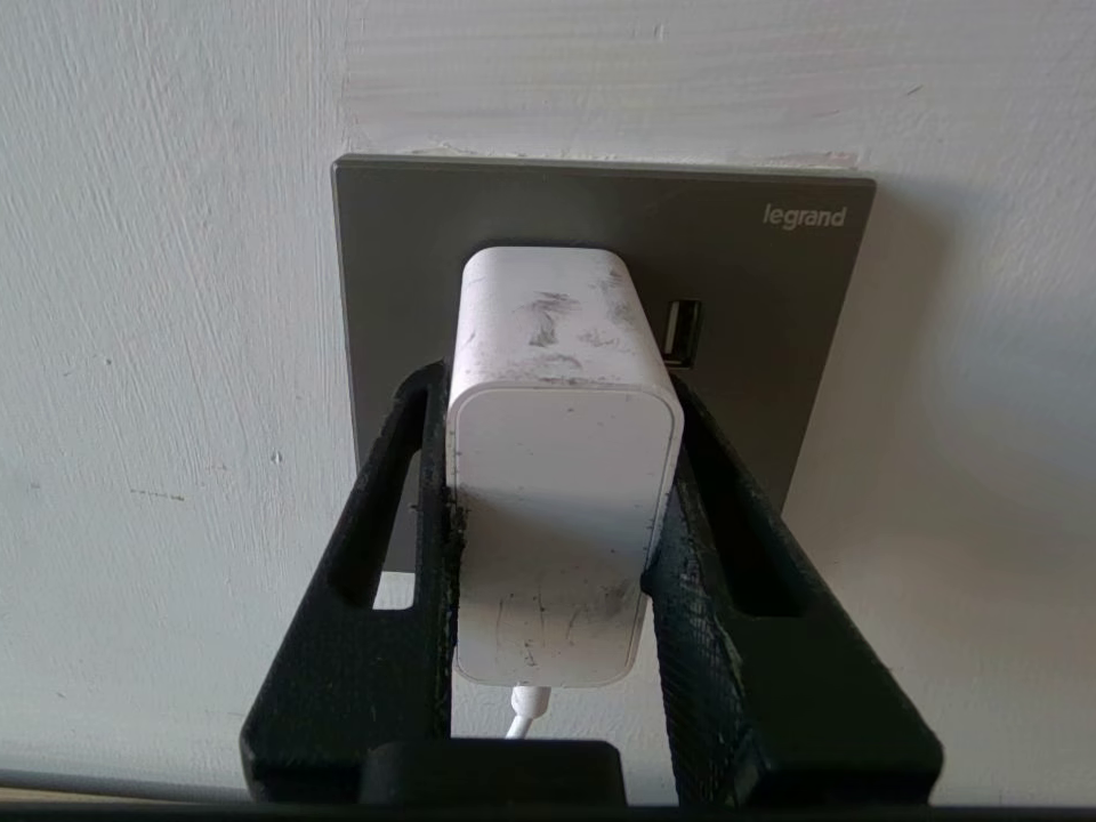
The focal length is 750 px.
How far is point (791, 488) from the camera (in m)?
0.166
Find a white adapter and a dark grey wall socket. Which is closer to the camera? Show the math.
White adapter: at (561, 458), depth: about 9.6 cm
Dark grey wall socket: at (775, 319), depth: about 13.4 cm
Depths: 9.6 < 13.4
Answer: white adapter
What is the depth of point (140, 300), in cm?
15.1
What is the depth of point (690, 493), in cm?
9.6
